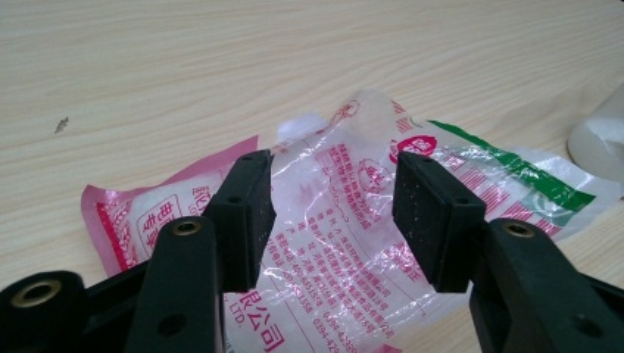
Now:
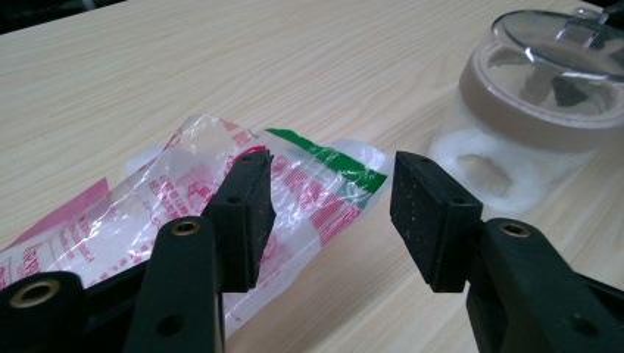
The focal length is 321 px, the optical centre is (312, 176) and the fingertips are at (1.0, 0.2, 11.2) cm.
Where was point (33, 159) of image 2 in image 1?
[166, 103]
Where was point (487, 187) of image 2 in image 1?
out of view
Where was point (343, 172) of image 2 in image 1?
[532, 183]
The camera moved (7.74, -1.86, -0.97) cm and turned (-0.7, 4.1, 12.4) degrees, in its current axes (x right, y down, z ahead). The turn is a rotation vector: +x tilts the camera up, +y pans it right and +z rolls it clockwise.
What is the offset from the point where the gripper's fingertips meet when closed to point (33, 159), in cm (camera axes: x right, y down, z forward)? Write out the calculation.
Same point in image 1: (166, 103)
Lens distortion: small
With the camera's turn undone = (166, 103) rotated by (0.7, -4.1, -12.4) degrees = (124, 133)
Parallax in x = 124 − 33 = 91 px
Pixels from centre = 124 − 312 = -188 px
Depth = (focal length × move right − pixels from centre × move ahead) ÷ parallax = (321 × 7.74 − (-188) × (-0.97)) ÷ 91 = (2484.54 − 182.36) ÷ 91 = 2302.18 ÷ 91 = 25.3 cm
Right of the camera ≈ -22.3 cm
Down from the camera ≈ -1.4 cm
From the fingertips = (right, down, depth) − fingertips = (-22.3, -1.4, 25.3) − (1.0, 0.2, 11.2) = (-23.3, -1.6, 14.1) cm
Between the fingers? no
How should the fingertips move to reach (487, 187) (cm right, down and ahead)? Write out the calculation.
Same point in image 1: out of view, so can't triangulate
Depth ≈ 19.0 cm
Right of the camera ≈ 10.5 cm
Down from the camera ≈ 0.6 cm
From the fingertips = (right, down, depth) − fingertips = (10.5, 0.6, 19.0) − (1.0, 0.2, 11.2) = (9.5, 0.4, 7.8) cm
Between the fingers? no
